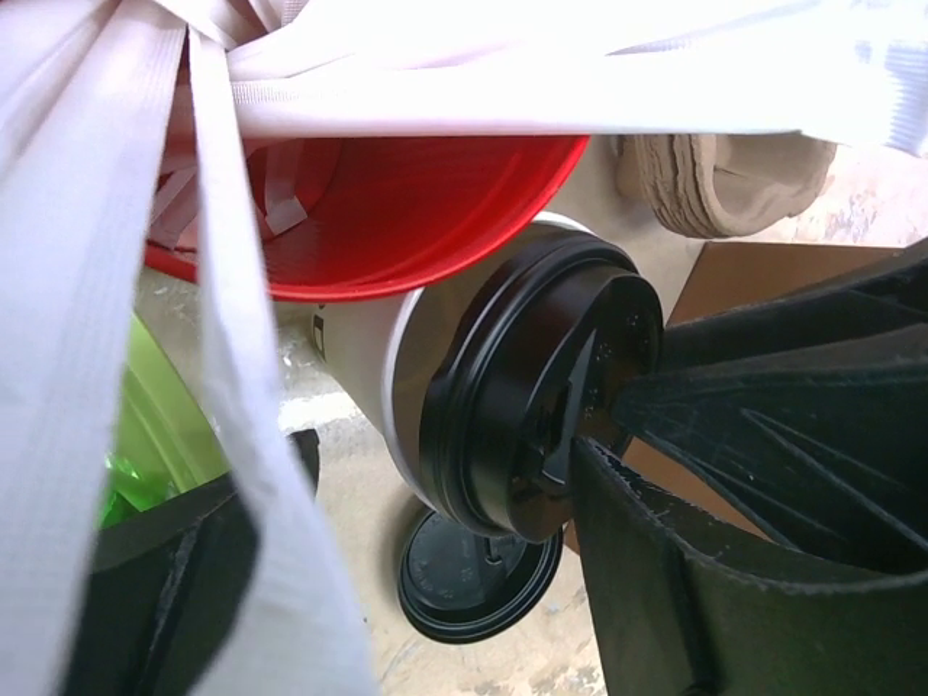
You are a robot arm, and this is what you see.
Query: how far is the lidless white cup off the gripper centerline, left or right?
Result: 1.5 cm left
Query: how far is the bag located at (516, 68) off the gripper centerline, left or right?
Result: 1.6 cm right
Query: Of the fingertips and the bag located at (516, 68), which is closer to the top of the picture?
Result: the bag located at (516, 68)
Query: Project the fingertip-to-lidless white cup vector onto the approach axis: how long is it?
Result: 1.9 cm
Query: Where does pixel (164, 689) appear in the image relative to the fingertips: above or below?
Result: below
